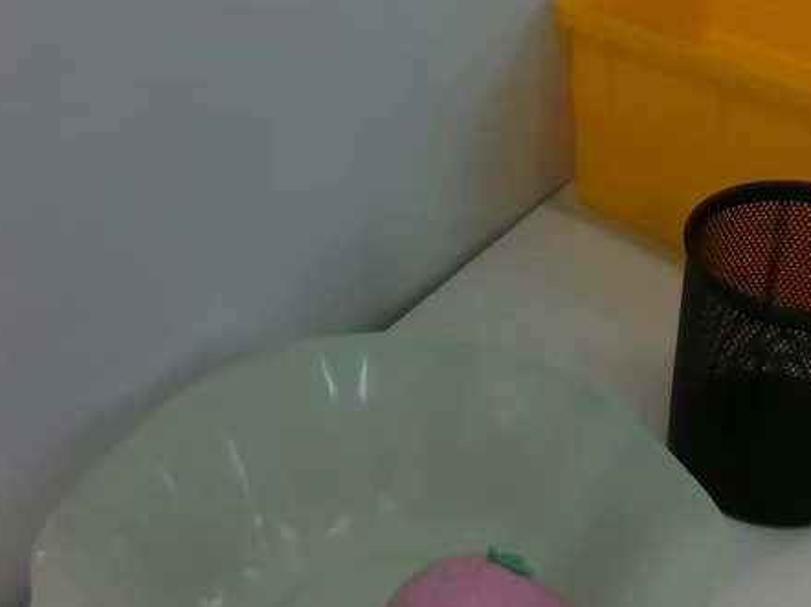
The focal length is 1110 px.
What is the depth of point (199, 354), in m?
0.426
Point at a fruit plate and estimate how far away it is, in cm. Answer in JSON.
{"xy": [329, 472], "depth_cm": 42.0}
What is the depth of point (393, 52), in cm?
45.6
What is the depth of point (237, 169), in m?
0.407
